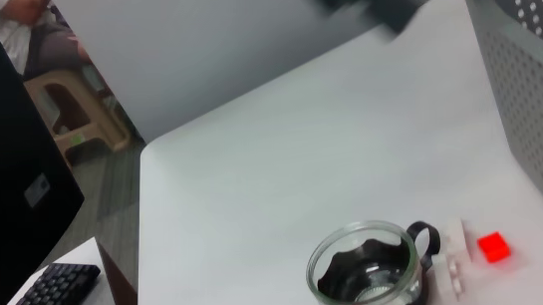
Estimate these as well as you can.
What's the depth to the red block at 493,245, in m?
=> 0.41
